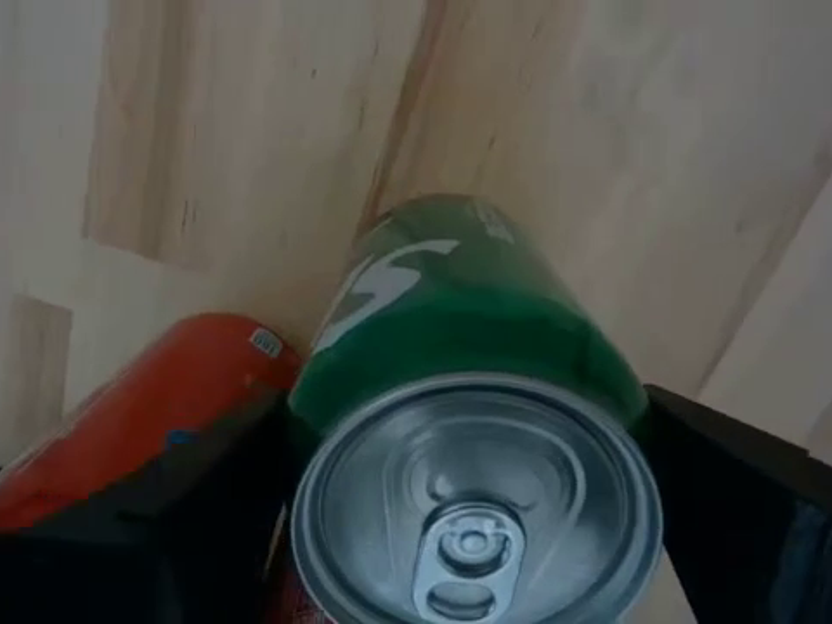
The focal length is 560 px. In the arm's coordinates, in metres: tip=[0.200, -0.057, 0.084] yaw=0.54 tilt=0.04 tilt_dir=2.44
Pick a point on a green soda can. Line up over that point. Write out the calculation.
Green soda can: pixel (475, 519)
Where the gripper would land: (449, 415)
Error right in the image ≈ 0.001 m
Error up in the image ≈ 0.000 m
Image right, in the arm's axes = (cos(yaw), sin(yaw)) = (cos(0.54), sin(0.54)) = (0.858, 0.514)
Image up, in the arm's axes = (-sin(yaw), cos(yaw)) = (-0.514, 0.858)
Move = error right · image right + error up · image up = 0.001 · (0.858, 0.514) + 0.000 · (-0.514, 0.858) = (0.001, 0.001) m
Goal = tip + move = (0.200, -0.057) + (0.001, 0.001) = (0.201, -0.056) m
Length of the move = √(0.001² + 0.001²) = 0.001 m
Lined up before the move (within 0.02 m)? 0.001 < 0.02, so yes
